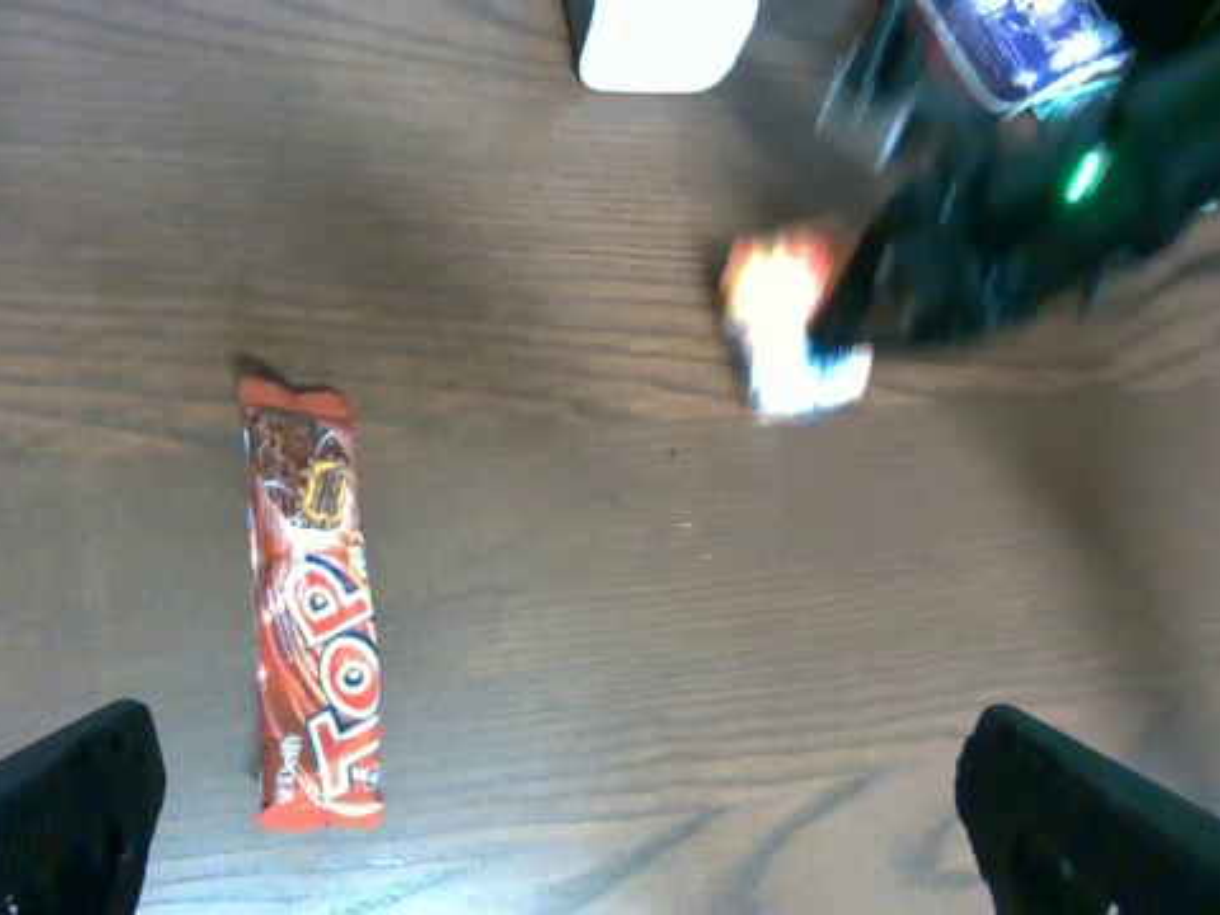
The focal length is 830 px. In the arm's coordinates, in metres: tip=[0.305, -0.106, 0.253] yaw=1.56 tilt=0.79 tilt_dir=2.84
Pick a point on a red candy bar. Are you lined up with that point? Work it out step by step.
Red candy bar: at (308, 611)
Where the gripper would land if lowered vertically: (372, 719)
Offset right in the picture ≈ -0.027 m
Offset up in the picture ≈ 0.040 m
Picture right, in the arm's axes = (cos(yaw), sin(yaw)) = (cos(1.56), sin(1.56)) = (0.011, 1.000)
Picture up, in the arm's axes = (-sin(yaw), cos(yaw)) = (-1.000, 0.011)
Move = offset right · picture right + offset up · picture up = -0.027 · (0.011, 1.000) + 0.040 · (-1.000, 0.011) = (-0.040, -0.027) m
New position = tip + move = (0.305, -0.106) + (-0.040, -0.027) = (0.265, -0.133) m
Distance to move = √((-0.040)² + (-0.027)²) = 0.048 m
Lined up (within 0.02 m)? 0.048 ≥ 0.02, so no
